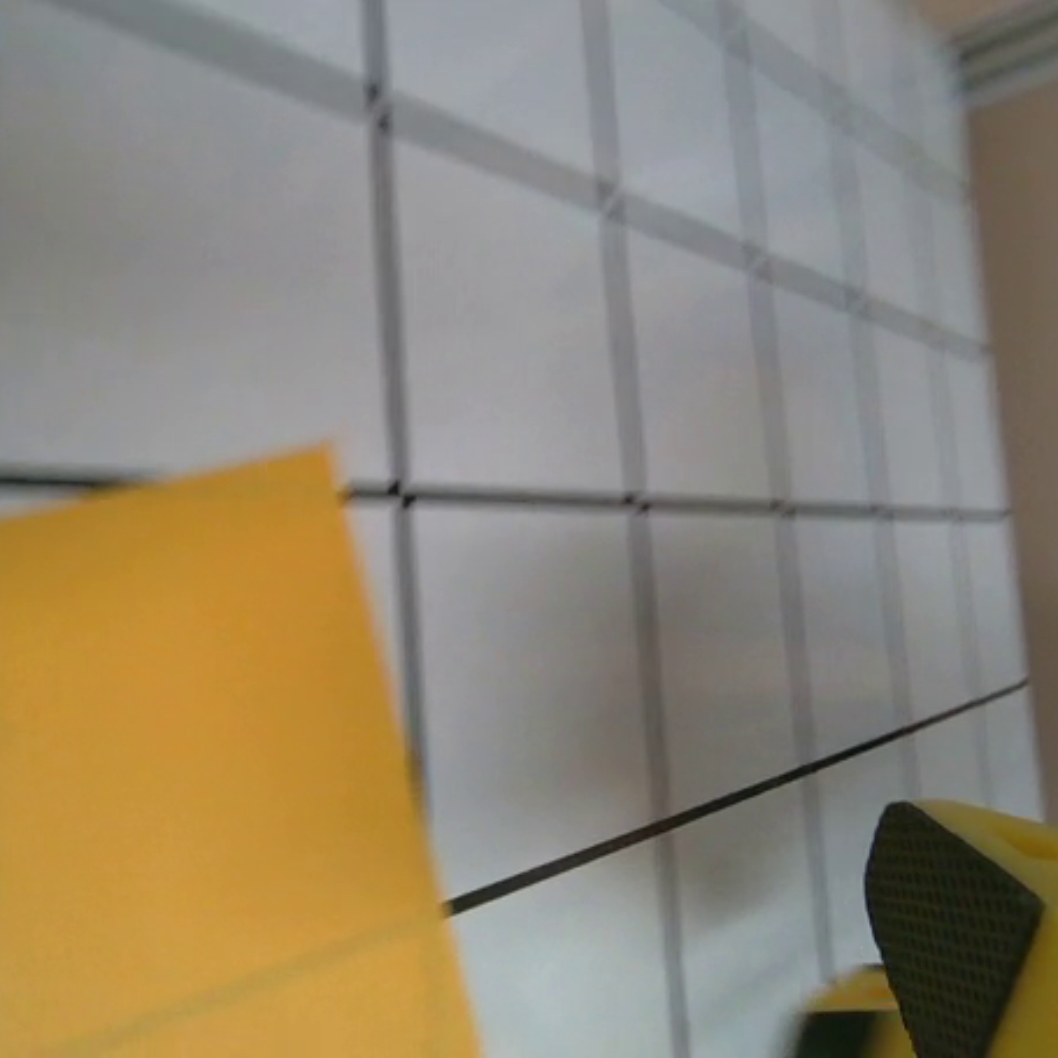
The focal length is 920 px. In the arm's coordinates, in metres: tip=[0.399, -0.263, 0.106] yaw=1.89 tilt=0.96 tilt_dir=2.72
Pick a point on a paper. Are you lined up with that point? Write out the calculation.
Paper: at (91, 710)
Where the gripper would land if lowered vertically: (49, 773)
Error right in the image ~ 0.007 m
Error up in the image ~ 0.011 m
Image right, in the arm's axes = (cos(yaw), sin(yaw)) = (cos(1.89), sin(1.89)) = (-0.314, 0.949)
Image up, in the arm's axes = (-sin(yaw), cos(yaw)) = (-0.949, -0.314)
Move = error right * image right + error up * image up = 0.007 * (-0.314, 0.949) + 0.011 * (-0.949, -0.314) = (-0.013, 0.003) m
Goal = tip + move = (0.399, -0.263) + (-0.013, 0.003) = (0.386, -0.260) m
Distance to move = sqrt((-0.013)**2 + 0.003**2) = 0.013 m
Lined up (within 0.02 m)? 0.013 < 0.02, so yes
